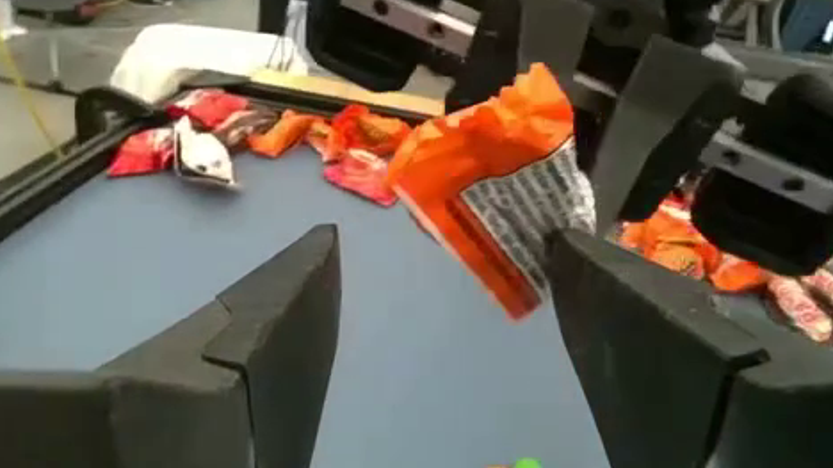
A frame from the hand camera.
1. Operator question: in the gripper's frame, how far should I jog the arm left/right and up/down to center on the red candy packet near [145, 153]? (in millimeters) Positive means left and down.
(224, 108)
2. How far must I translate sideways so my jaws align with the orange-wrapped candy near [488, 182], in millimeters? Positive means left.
-7
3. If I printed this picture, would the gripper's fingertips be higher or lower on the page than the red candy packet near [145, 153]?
lower
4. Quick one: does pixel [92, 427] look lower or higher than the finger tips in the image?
lower
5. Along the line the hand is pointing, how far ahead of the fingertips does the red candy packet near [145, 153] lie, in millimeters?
369
